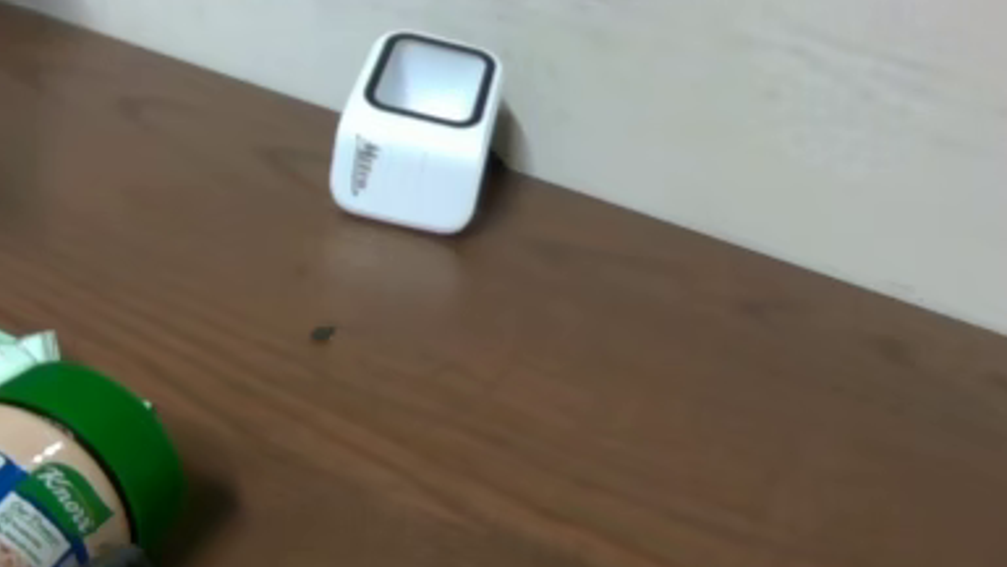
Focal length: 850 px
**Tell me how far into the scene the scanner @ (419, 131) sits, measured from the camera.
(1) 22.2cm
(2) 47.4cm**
2

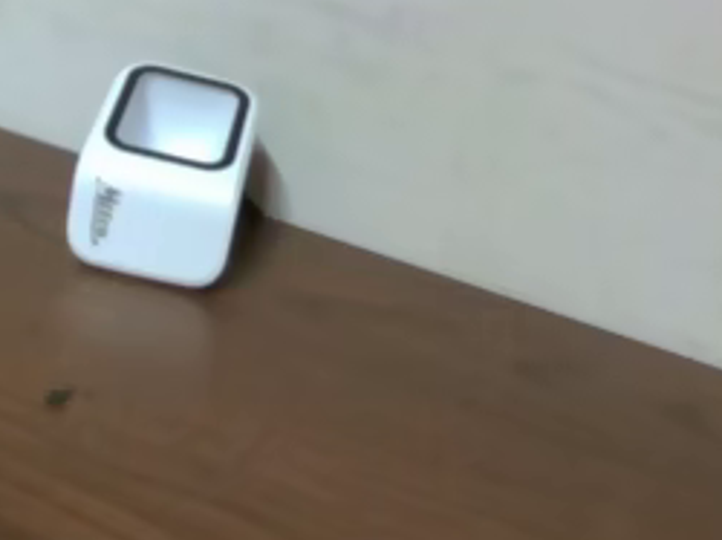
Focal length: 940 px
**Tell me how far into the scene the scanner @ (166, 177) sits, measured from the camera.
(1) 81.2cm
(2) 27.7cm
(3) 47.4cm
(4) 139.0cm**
3

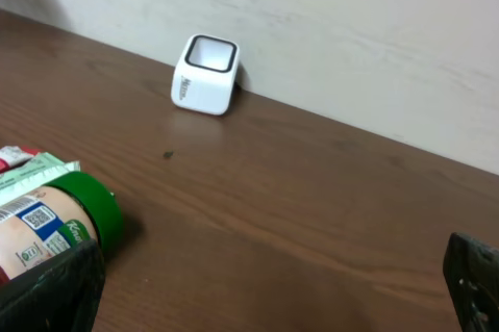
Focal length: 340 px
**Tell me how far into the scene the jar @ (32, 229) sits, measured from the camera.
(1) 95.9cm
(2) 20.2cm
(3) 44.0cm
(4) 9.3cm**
2

